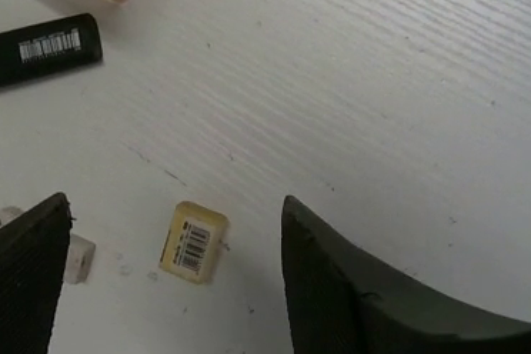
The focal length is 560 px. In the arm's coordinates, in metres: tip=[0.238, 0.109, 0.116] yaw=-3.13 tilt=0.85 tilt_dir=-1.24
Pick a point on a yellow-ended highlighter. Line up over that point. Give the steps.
Yellow-ended highlighter: at (33, 52)
Where the gripper would land: (264, 160)
Error right in the image: about -0.111 m
Error up in the image: about 0.049 m
Image right, in the arm's axes = (cos(yaw), sin(yaw)) = (cos(-3.13), sin(-3.13)) = (-1.000, -0.012)
Image up, in the arm's axes = (-sin(yaw), cos(yaw)) = (0.012, -1.000)
Move = error right * image right + error up * image up = -0.111 * (-1.000, -0.012) + 0.049 * (0.012, -1.000) = (0.112, -0.048) m
Target = tip + move = (0.238, 0.109) + (0.112, -0.048) = (0.350, 0.061) m
Length of the move = sqrt(0.112^2 + (-0.048)^2) = 0.122 m
Lined up before moving (within 0.02 m)? 0.122 >= 0.02, so no
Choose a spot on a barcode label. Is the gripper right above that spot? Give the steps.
Barcode label: at (62, 43)
Where the gripper would land: (264, 160)
Error right in the image: about -0.096 m
Error up in the image: about 0.053 m
Image right, in the arm's axes = (cos(yaw), sin(yaw)) = (cos(-3.13), sin(-3.13)) = (-1.000, -0.012)
Image up, in the arm's axes = (-sin(yaw), cos(yaw)) = (0.012, -1.000)
Move = error right * image right + error up * image up = -0.096 * (-1.000, -0.012) + 0.053 * (0.012, -1.000) = (0.097, -0.052) m
Target = tip + move = (0.238, 0.109) + (0.097, -0.052) = (0.335, 0.057) m
Length of the move = sqrt(0.097^2 + (-0.052)^2) = 0.110 m
Lined up (within 0.02 m)? 0.110 >= 0.02, so no
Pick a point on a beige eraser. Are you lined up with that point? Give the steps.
Beige eraser: at (199, 229)
Where the gripper would land: (264, 160)
Error right in the image: about -0.026 m
Error up in the image: about -0.031 m
Image right, in the arm's axes = (cos(yaw), sin(yaw)) = (cos(-3.13), sin(-3.13)) = (-1.000, -0.012)
Image up, in the arm's axes = (-sin(yaw), cos(yaw)) = (0.012, -1.000)
Move = error right * image right + error up * image up = -0.026 * (-1.000, -0.012) + (-0.031) * (0.012, -1.000) = (0.026, 0.031) m
Target = tip + move = (0.238, 0.109) + (0.026, 0.031) = (0.264, 0.140) m
Length of the move = sqrt(0.026^2 + 0.031^2) = 0.040 m
Lined up (within 0.02 m)? 0.040 >= 0.02, so no
